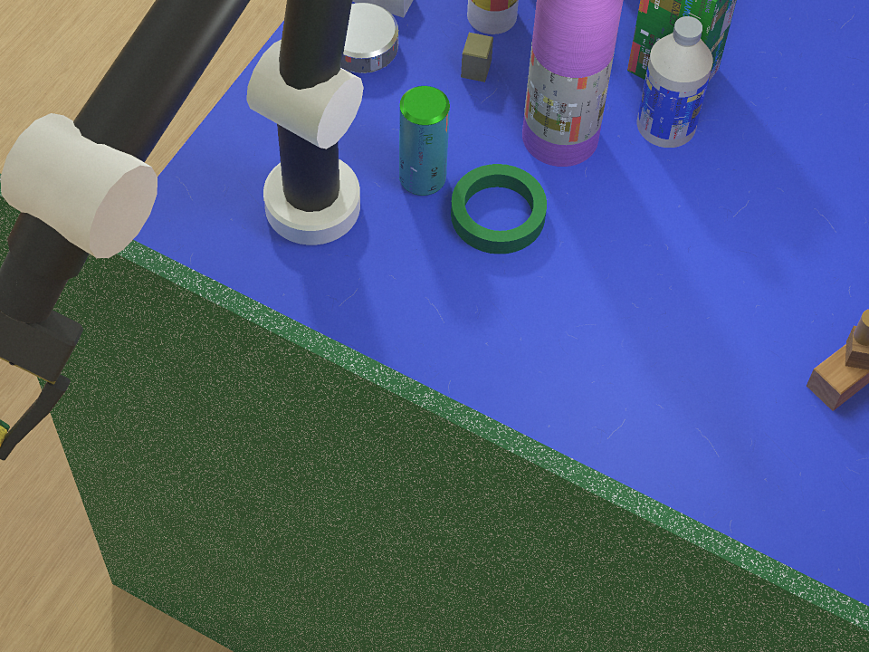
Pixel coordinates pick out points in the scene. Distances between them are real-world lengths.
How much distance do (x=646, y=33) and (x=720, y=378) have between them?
0.417 m

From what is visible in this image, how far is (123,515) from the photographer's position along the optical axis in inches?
81.41

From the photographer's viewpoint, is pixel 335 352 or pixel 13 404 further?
pixel 13 404

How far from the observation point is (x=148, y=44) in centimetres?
129.0

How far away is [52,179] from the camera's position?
48.68 inches

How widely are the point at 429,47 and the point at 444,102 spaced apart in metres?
0.234

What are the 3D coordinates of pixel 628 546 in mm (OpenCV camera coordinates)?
(165, 187, 1414)

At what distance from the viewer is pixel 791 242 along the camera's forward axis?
1838 millimetres

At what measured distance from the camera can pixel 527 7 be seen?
2.008 metres

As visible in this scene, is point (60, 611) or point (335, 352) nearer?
point (335, 352)

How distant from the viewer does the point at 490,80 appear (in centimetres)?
194.8

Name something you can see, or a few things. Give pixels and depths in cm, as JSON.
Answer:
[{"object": "bottle", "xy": [675, 85], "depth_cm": 181.0}]

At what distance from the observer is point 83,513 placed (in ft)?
7.853

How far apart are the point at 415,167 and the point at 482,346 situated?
0.214 meters

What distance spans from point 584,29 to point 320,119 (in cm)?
28.6

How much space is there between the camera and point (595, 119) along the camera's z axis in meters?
1.831

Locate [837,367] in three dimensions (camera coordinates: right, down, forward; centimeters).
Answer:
(41.5, 4.2, 171.2)
